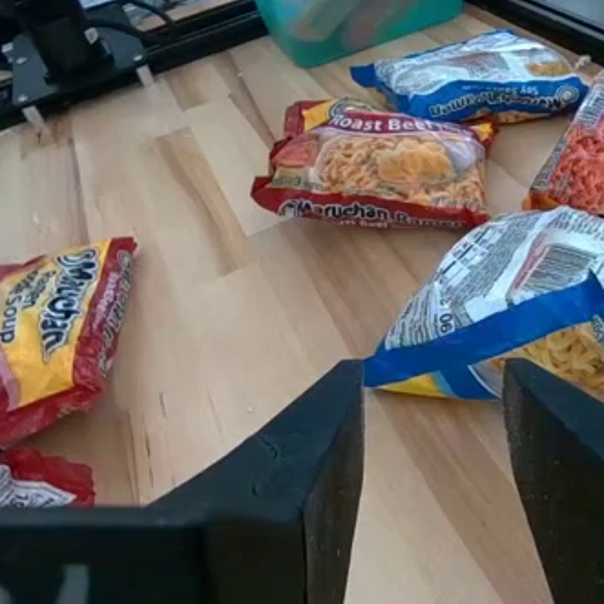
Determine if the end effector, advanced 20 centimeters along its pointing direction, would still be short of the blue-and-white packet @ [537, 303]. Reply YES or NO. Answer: NO
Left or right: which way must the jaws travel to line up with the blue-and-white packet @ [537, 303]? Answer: right
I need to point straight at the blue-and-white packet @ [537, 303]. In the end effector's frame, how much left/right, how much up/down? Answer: right 4.5 centimeters and down 2.8 centimeters
